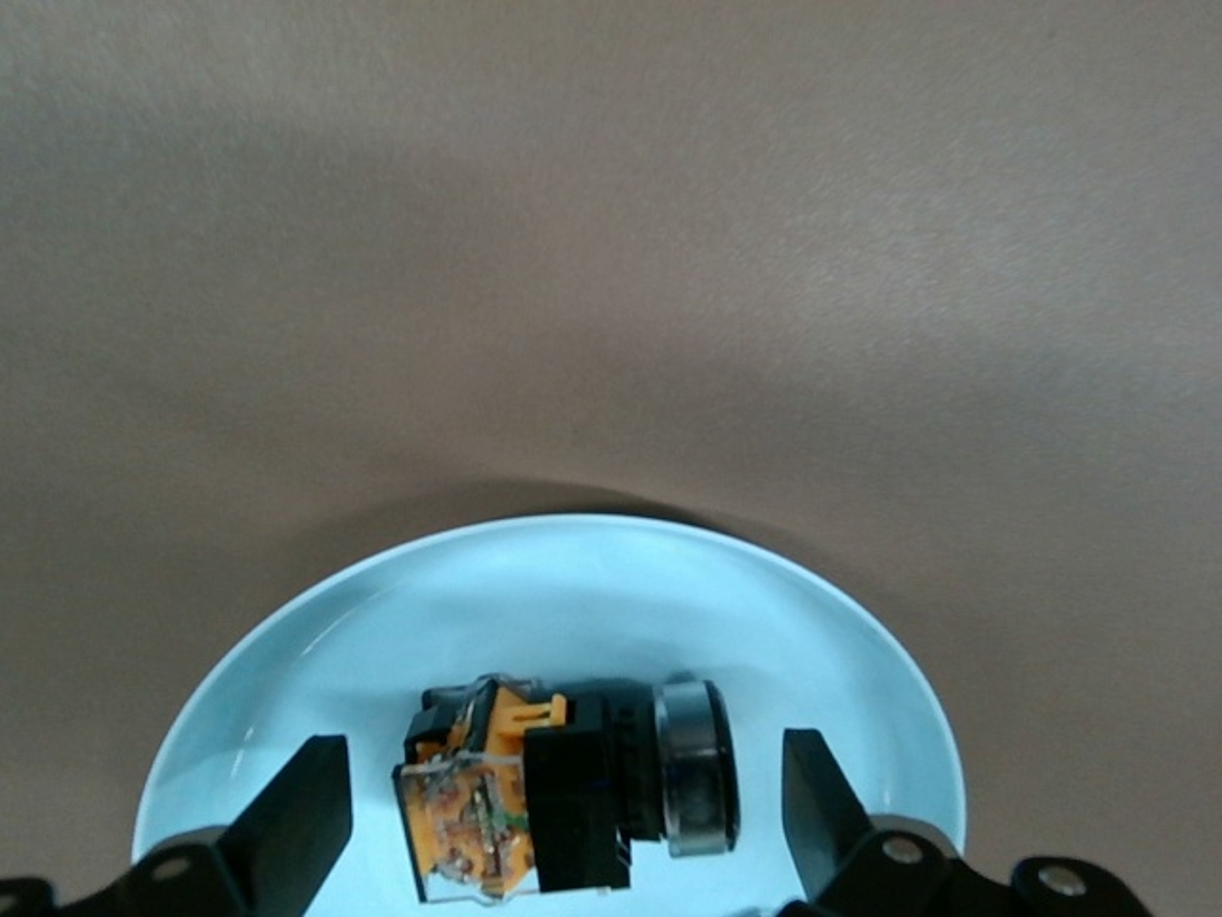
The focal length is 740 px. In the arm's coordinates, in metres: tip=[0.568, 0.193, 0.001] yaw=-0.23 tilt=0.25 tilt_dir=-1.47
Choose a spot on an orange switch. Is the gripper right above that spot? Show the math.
Orange switch: at (556, 791)
Going straight down, the gripper lands at: (570, 746)
Gap right in the image: about -0.003 m
Gap up in the image: about 0.007 m, after correcting for the viewing angle (in raw pixels, the point is below the landing spot)
Image right, in the arm's axes = (cos(yaw), sin(yaw)) = (cos(-0.23), sin(-0.23)) = (0.974, -0.228)
Image up, in the arm's axes = (-sin(yaw), cos(yaw)) = (0.228, 0.974)
Move = gap right * image right + gap up * image up = -0.003 * (0.974, -0.228) + 0.007 * (0.228, 0.974) = (-0.001, 0.008) m
Target = tip + move = (0.568, 0.193) + (-0.001, 0.008) = (0.567, 0.201) m
Distance to move = sqrt((-0.001)^2 + 0.008^2) = 0.008 m
Lined up (within 0.02 m)? 0.008 < 0.02, so yes
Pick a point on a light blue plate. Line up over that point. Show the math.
Light blue plate: at (575, 583)
Going straight down, the gripper lands at: (570, 746)
Gap right in the image: about 0.003 m
Gap up in the image: about 0.037 m
Image right, in the arm's axes = (cos(yaw), sin(yaw)) = (cos(-0.23), sin(-0.23)) = (0.974, -0.228)
Image up, in the arm's axes = (-sin(yaw), cos(yaw)) = (0.228, 0.974)
Move = gap right * image right + gap up * image up = 0.003 * (0.974, -0.228) + 0.037 * (0.228, 0.974) = (0.011, 0.035) m
Target = tip + move = (0.568, 0.193) + (0.011, 0.035) = (0.579, 0.228) m
Distance to move = sqrt(0.011^2 + 0.035^2) = 0.037 m
Lined up before moving (within 0.02 m)? 0.037 >= 0.02, so no
